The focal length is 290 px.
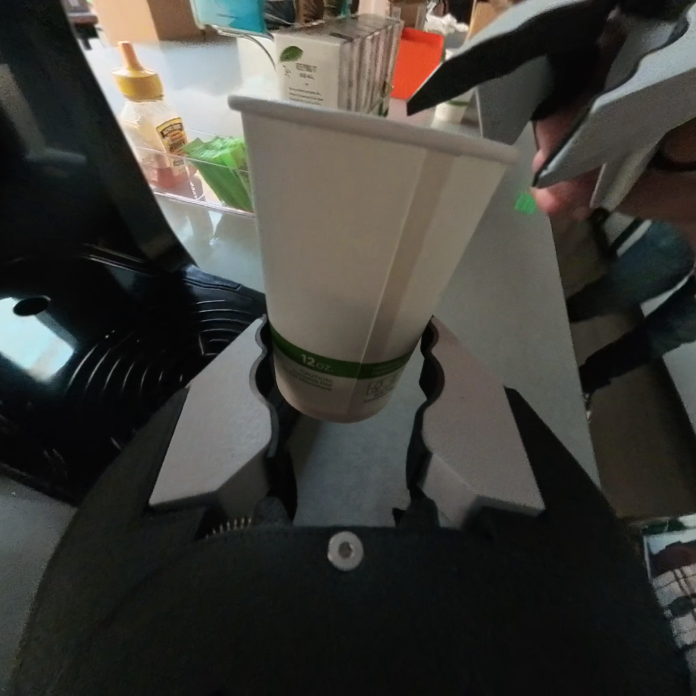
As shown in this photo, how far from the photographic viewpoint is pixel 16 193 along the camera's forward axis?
201 millimetres

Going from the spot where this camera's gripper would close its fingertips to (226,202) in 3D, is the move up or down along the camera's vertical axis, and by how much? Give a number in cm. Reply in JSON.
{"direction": "up", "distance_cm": 15.7}

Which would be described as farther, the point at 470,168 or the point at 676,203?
the point at 676,203

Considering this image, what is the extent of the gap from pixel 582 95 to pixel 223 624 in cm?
25.5

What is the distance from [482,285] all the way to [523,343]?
0.266 ft

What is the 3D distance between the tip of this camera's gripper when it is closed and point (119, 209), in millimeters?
197

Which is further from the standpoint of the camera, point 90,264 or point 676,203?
point 90,264

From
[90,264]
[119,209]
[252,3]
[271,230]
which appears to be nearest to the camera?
[271,230]

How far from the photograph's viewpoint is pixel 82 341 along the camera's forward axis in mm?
203

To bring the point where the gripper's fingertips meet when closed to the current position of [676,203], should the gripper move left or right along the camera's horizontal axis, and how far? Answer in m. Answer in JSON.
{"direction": "right", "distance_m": 0.186}

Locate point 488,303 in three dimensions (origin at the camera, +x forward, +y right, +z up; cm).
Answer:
(30.1, 14.5, 4.6)

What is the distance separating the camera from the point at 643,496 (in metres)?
1.278

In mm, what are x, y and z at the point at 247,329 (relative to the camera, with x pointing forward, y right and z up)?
(117, -40, 7)

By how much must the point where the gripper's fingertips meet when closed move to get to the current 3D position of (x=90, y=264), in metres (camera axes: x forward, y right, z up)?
(0.093, -0.216, 0.054)

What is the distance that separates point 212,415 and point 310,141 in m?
0.071

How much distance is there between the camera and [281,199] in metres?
0.075

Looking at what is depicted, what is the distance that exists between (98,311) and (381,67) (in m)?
0.525

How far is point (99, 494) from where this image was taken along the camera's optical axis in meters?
0.061

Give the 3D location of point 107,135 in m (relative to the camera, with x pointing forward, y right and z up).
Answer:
(0.190, -0.156, 0.138)

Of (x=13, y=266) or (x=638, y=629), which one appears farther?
(x=13, y=266)

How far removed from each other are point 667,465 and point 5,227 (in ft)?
7.244

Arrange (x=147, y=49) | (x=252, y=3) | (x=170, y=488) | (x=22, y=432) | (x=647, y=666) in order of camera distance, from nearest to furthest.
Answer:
(x=647, y=666) → (x=170, y=488) → (x=22, y=432) → (x=252, y=3) → (x=147, y=49)

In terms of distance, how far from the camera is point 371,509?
0.573 ft

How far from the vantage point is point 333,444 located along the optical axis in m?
0.197

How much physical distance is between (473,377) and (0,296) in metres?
0.326

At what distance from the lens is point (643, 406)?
5.174 feet

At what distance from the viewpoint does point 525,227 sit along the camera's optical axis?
0.406m
